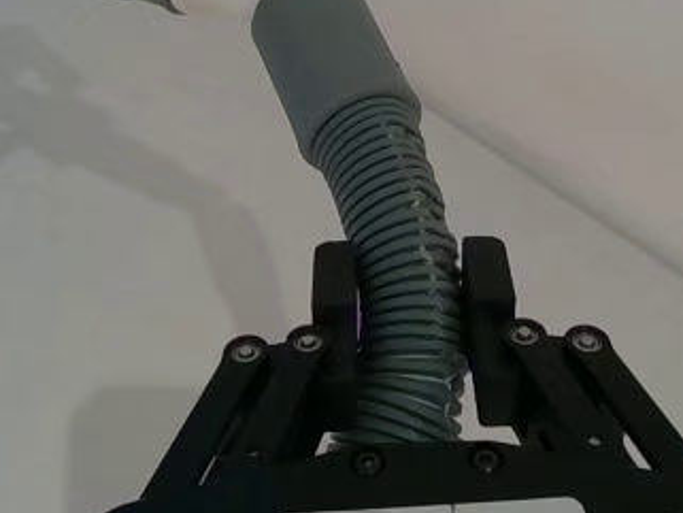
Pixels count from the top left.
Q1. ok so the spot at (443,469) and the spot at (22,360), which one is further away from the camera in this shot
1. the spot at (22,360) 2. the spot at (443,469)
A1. 1

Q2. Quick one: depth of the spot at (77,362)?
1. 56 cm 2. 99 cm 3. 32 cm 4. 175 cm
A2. 3

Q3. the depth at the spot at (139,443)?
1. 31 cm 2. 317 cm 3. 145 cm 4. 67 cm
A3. 1

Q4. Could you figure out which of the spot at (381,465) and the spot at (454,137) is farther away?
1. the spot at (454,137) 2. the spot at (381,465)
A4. 1

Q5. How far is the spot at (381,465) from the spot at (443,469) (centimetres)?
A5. 1 cm

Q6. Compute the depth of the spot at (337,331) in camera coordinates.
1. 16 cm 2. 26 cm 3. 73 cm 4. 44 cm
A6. 1

